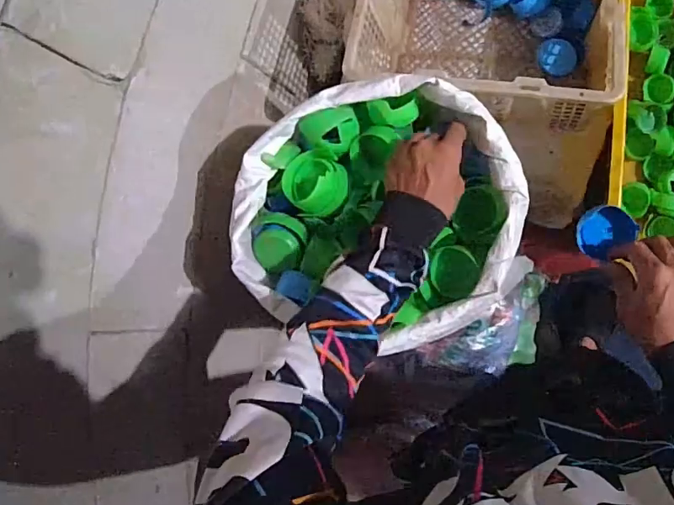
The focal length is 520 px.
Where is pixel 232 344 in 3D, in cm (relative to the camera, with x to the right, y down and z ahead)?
(-18.1, 15.5, 84.8)

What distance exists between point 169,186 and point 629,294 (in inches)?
22.16

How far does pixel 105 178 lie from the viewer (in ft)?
1.863

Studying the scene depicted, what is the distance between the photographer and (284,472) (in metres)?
0.329

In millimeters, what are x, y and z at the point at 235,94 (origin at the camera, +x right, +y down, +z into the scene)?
(-166, -233, 764)

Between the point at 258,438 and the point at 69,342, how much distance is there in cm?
33.0

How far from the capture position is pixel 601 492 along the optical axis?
289mm

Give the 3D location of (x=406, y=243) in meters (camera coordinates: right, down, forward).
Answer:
(0.065, -0.009, 0.479)

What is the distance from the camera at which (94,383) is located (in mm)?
575

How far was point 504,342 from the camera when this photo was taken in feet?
3.033

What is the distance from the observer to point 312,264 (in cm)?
57.4

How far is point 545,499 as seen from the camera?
294 millimetres

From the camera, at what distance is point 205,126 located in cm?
71.4

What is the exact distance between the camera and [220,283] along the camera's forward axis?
0.813 m
